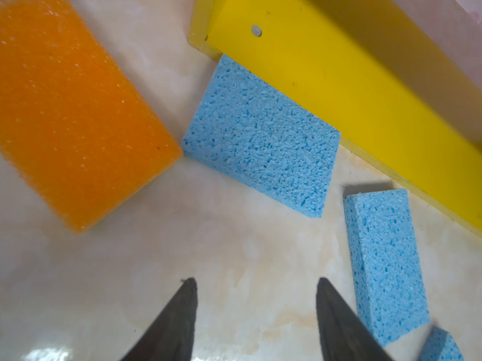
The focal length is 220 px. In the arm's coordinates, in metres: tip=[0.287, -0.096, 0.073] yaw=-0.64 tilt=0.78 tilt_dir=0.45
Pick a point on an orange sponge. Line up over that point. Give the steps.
Orange sponge: at (39, 84)
Going straight down, the gripper lands at: (213, 262)
Error right in the picture ≈ -0.101 m
Error up in the picture ≈ 0.093 m
Picture right, in the arm's axes = (cos(yaw), sin(yaw)) = (cos(-0.64), sin(-0.64)) = (0.802, -0.597)
Picture up, in the arm's axes = (-sin(yaw), cos(yaw)) = (0.597, 0.802)
Move = error right · picture right + error up · picture up = -0.101 · (0.802, -0.597) + 0.093 · (0.597, 0.802) = (-0.025, 0.135) m
Goal = tip + move = (0.287, -0.096) + (-0.025, 0.135) = (0.262, 0.039) m
Distance to move = √((-0.025)² + 0.135²) = 0.137 m
Lined up before the move (within 0.02 m)? 0.137 ≥ 0.02, so no
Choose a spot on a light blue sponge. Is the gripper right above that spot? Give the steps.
Light blue sponge: at (440, 348)
Going straight down, the gripper lands at: (213, 262)
Error right in the picture ≈ 0.221 m
Error up in the picture ≈ -0.090 m
Picture right, in the arm's axes = (cos(yaw), sin(yaw)) = (cos(-0.64), sin(-0.64)) = (0.802, -0.597)
Picture up, in the arm's axes = (-sin(yaw), cos(yaw)) = (0.597, 0.802)
Move = error right · picture right + error up · picture up = 0.221 · (0.802, -0.597) + (-0.090) · (0.597, 0.802) = (0.124, -0.204) m
Goal = tip + move = (0.287, -0.096) + (0.124, -0.204) = (0.411, -0.300) m
Distance to move = √(0.124² + (-0.204)²) = 0.239 m
Lined up (within 0.02 m)? 0.239 ≥ 0.02, so no
